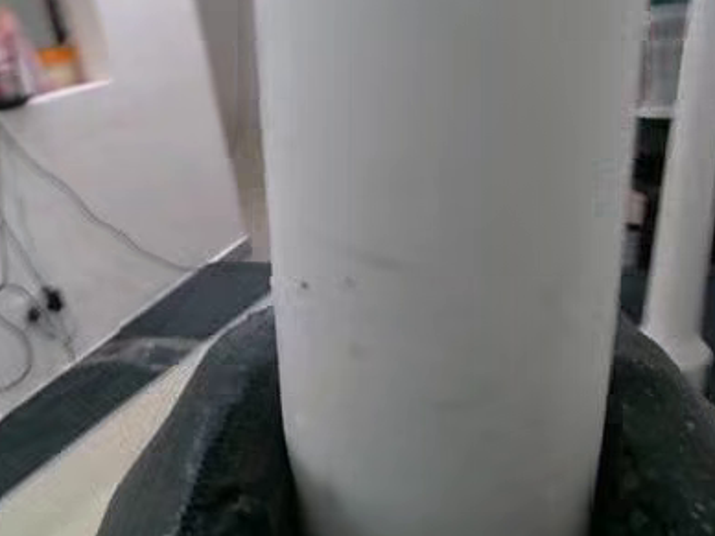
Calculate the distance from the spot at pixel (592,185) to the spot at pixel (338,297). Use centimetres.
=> Roughly 2.2 centimetres
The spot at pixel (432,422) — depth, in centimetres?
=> Roughly 6.0 centimetres
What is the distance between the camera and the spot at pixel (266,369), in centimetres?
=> Roughly 7.3 centimetres
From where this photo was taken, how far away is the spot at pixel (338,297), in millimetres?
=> Roughly 60 millimetres
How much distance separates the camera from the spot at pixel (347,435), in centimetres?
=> Roughly 6.4 centimetres
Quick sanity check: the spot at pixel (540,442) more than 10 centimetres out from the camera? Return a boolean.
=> False
